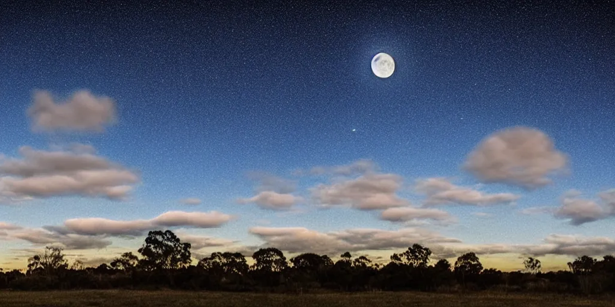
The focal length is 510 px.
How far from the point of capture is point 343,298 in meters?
50.4

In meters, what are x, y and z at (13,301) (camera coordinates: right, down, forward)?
(-26.90, 13.41, 46.76)

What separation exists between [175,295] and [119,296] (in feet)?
21.6

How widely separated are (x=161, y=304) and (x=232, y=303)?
6049 mm

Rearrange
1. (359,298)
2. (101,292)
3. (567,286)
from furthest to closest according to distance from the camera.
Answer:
(567,286) → (101,292) → (359,298)

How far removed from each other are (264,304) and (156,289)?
3810cm

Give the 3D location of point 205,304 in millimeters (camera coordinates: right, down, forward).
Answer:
(-8508, 12503, 42536)

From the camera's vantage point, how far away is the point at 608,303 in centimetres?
4547

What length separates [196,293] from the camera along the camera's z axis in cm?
6317

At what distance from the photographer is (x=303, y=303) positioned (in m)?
44.5

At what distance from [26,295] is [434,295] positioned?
45.8m

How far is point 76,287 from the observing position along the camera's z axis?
78810 mm

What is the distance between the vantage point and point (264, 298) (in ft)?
168

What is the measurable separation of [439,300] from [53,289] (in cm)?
5745

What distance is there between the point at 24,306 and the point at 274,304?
19956mm

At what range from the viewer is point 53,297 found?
170 ft

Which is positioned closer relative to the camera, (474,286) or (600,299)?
(600,299)

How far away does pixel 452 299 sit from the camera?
50416 millimetres

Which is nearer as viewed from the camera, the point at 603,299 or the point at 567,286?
the point at 603,299

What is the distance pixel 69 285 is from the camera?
78.9 metres

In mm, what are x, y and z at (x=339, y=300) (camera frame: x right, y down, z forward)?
(2941, 13555, 47445)

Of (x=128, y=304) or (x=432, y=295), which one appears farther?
(x=432, y=295)

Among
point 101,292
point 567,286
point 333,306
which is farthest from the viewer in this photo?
point 567,286
